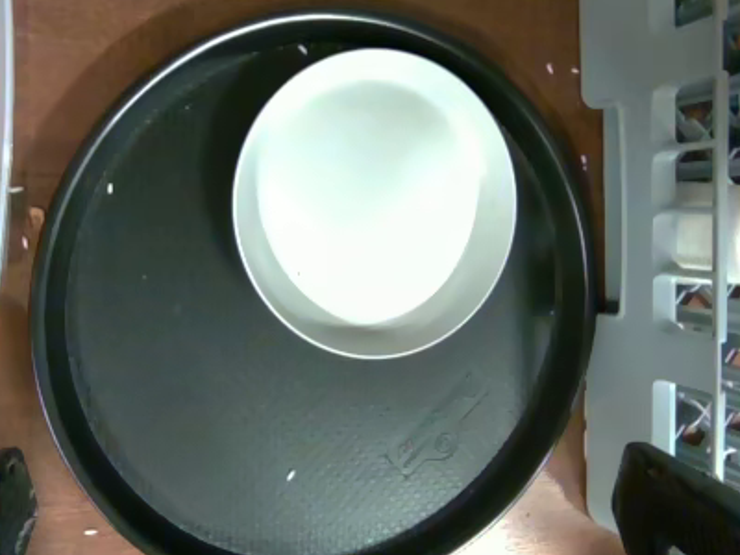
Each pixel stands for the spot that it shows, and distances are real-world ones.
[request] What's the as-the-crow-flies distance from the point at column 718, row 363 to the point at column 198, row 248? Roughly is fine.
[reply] Roughly 31 cm
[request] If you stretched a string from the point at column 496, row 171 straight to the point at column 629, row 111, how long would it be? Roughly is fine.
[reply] Roughly 10 cm
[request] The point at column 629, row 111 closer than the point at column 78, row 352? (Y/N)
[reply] N
